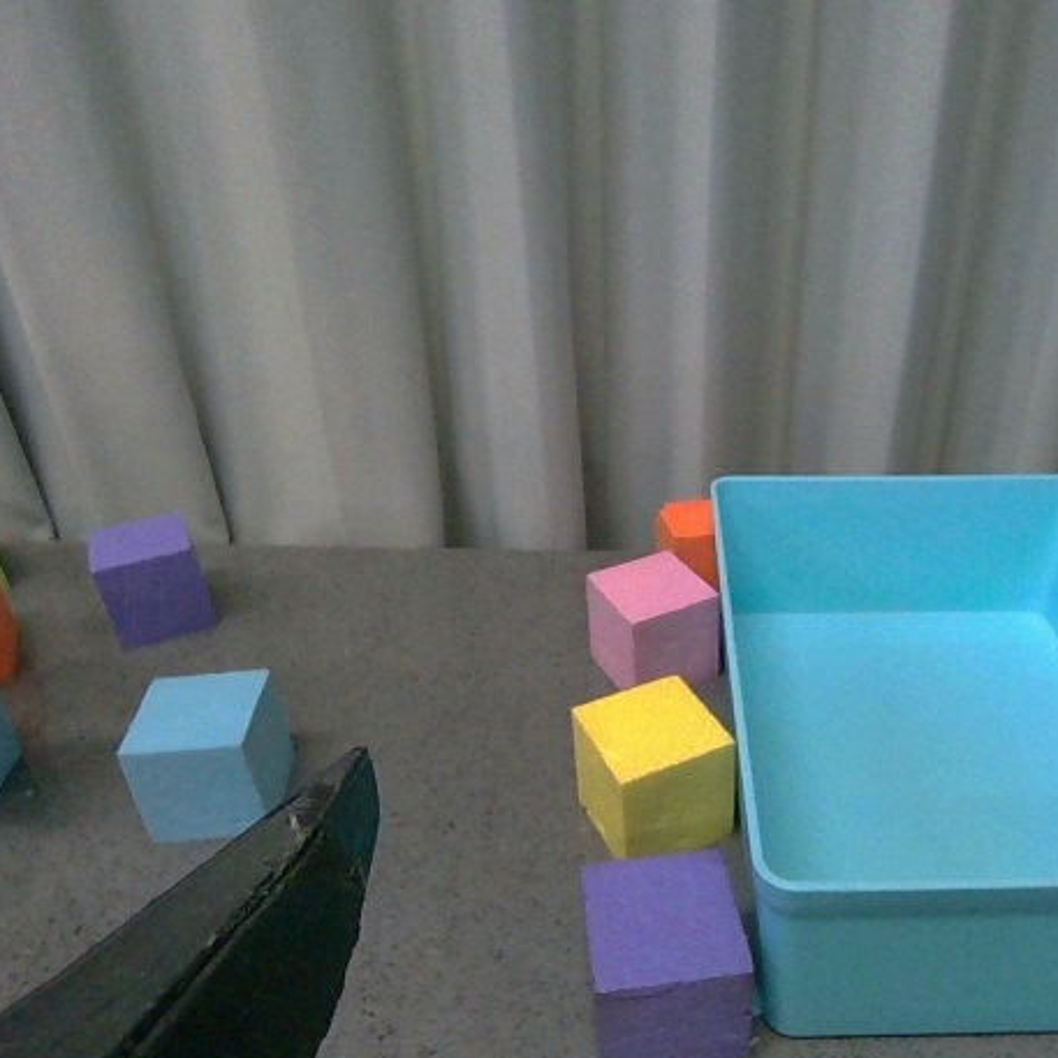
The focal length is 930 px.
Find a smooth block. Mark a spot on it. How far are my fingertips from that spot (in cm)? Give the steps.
Where the fingertips would meet: pixel (733, 774), depth ≈ 10.0 cm
Smooth block: pixel (209, 746), depth ≈ 43.1 cm
Ahead = object depth − fingertip depth = 43.1 − 10.0 = 33.1 cm
Right of the fingertips ≈ -22.0 cm
Down from the fingertips ≈ 6.2 cm
Straight-line distance = √(ahead² + right² + down²) = √(33.1² + (-22.0)² + 6.2²) = 40.2 cm
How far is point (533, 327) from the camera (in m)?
0.641
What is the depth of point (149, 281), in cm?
62.4
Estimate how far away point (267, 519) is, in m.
0.728
